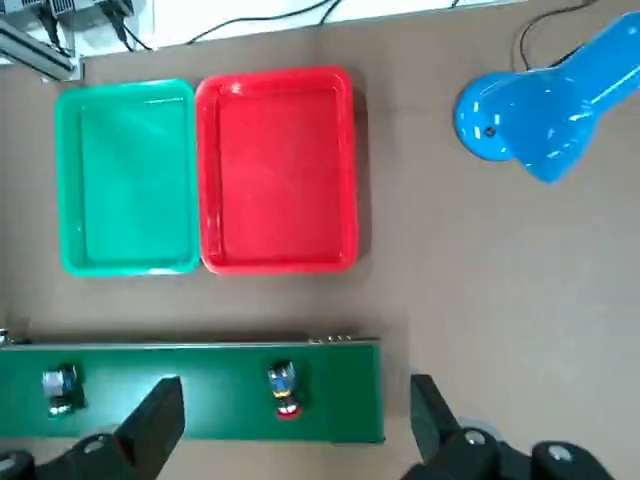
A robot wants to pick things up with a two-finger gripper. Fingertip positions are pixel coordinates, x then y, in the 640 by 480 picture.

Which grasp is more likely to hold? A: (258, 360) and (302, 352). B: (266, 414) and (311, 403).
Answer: B

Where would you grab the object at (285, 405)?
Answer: [[271, 393], [299, 387]]

